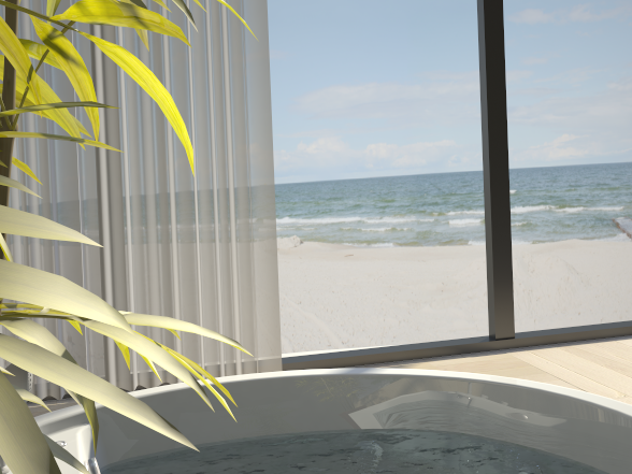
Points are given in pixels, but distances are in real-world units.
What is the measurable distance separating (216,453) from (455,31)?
12.0 meters

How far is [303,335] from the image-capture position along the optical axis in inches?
547

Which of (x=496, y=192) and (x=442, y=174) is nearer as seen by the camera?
(x=496, y=192)

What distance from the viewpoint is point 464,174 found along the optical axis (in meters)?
13.9

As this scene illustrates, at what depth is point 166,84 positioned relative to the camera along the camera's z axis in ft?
9.51

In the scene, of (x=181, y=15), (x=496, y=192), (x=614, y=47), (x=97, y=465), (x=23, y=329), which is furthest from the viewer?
(x=614, y=47)

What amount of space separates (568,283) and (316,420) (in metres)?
12.1

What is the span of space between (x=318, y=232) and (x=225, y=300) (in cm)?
1073

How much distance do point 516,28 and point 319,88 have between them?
3021mm

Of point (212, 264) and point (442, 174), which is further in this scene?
point (442, 174)

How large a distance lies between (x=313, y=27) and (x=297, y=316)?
13.7 feet

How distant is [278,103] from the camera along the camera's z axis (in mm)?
13497

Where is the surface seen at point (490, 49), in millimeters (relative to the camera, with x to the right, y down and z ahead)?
(616, -658, 3293)

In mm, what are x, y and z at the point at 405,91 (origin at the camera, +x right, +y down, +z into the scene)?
(1306, -2110, 13691)

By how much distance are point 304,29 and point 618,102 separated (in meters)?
4.71

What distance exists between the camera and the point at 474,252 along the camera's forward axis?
1398 centimetres

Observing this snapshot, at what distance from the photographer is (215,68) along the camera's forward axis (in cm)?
297

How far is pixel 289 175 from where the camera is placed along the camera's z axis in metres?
13.6

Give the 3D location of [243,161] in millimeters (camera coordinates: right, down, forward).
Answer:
(-228, -237, 2992)

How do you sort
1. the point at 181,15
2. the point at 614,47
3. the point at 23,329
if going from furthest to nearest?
the point at 614,47 > the point at 181,15 > the point at 23,329

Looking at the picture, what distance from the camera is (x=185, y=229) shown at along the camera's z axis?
298 cm

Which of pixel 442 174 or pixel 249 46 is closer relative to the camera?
pixel 249 46

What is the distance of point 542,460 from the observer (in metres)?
2.22
